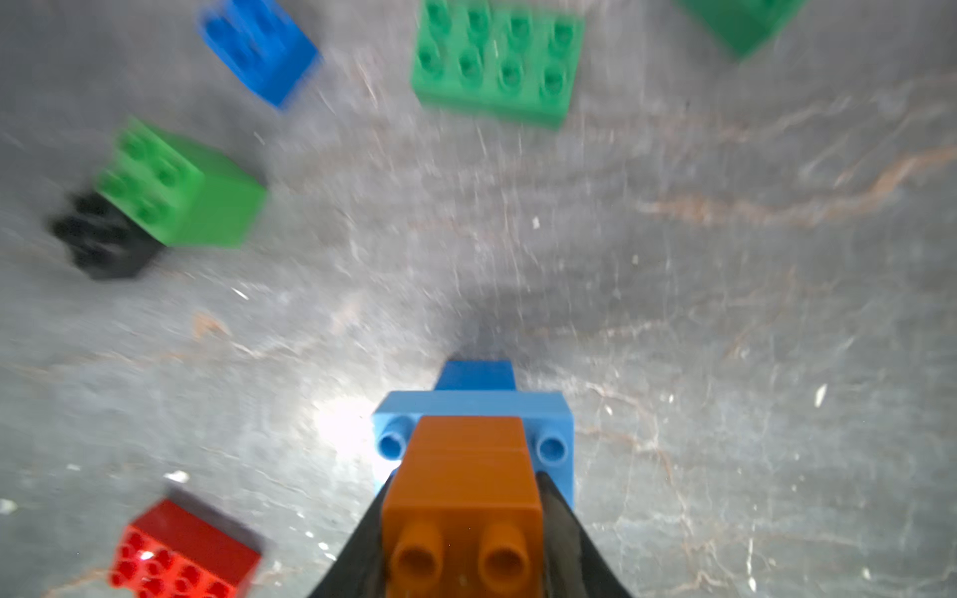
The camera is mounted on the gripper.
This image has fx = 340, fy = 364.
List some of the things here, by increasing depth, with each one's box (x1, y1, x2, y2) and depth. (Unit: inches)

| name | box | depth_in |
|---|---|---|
| blue toy brick | [372, 390, 574, 507] | 4.1 |
| green toy brick | [411, 0, 585, 128] | 5.0 |
| green toy brick | [97, 120, 266, 246] | 5.0 |
| blue toy brick | [200, 0, 321, 108] | 5.4 |
| black toy brick | [49, 191, 165, 280] | 5.9 |

